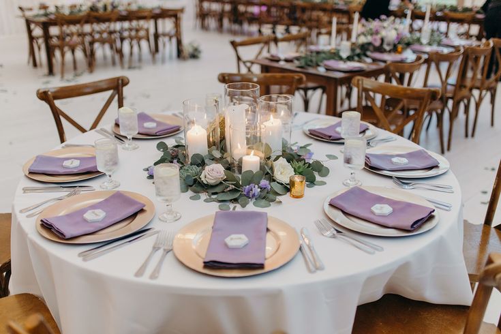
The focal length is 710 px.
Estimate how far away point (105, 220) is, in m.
1.985
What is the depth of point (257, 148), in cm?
222.2
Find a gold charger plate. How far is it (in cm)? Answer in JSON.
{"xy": [202, 236], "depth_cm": 191.2}
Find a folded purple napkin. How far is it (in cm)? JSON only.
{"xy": [368, 199], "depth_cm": 209.8}
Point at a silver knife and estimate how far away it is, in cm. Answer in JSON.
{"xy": [112, 241], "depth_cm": 190.7}
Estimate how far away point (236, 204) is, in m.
2.110
